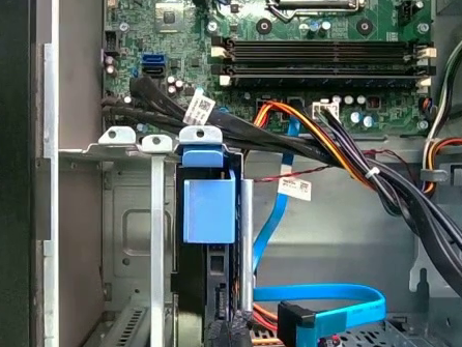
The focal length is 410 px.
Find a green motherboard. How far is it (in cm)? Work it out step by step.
Position in the image: (152, 15)
Opposite edges: (106, 29), (429, 29)
Span in the image = 429 - 106 = 323 px
Actual span ≈ 24.0 cm
Distance from the camera = focal length * actual span / span in the image = 410 * 24.0 / 323 = 30.5 cm
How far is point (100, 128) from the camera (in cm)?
30.1
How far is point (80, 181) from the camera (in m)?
0.266
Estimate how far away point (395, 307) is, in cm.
32.3
